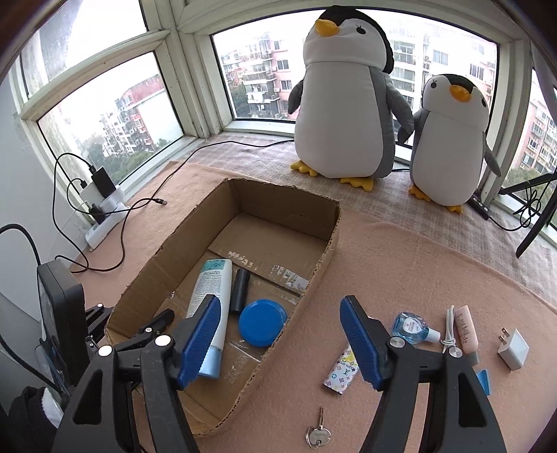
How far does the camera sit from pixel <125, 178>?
The camera is 45.3cm from pixel <125, 178>.

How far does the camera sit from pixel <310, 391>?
The camera is 16.7cm from pixel <310, 391>.

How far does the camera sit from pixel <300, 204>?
The camera is 25.0cm from pixel <300, 204>.

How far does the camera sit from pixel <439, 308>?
The camera is 18.8cm from pixel <439, 308>.

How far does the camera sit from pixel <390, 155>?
The camera is 28.6cm from pixel <390, 155>.

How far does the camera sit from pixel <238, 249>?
The camera is 27.7cm from pixel <238, 249>.

